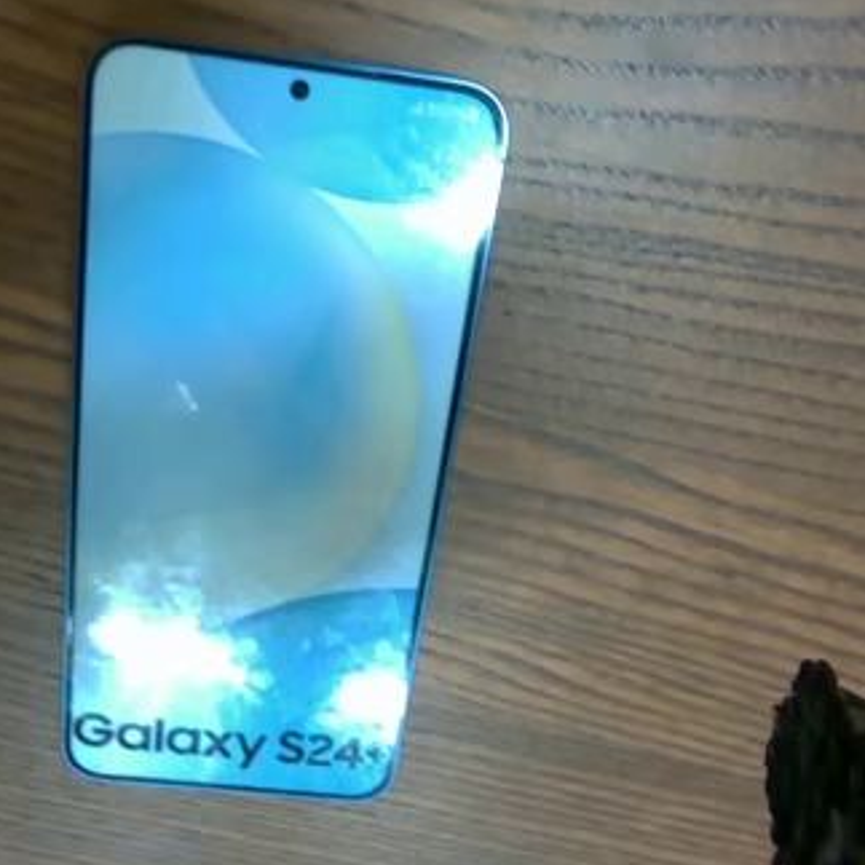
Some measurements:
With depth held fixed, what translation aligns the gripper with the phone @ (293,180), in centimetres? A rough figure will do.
Left 1 cm / up 4 cm.
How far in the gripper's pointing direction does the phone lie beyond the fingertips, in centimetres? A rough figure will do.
Around 9 cm.
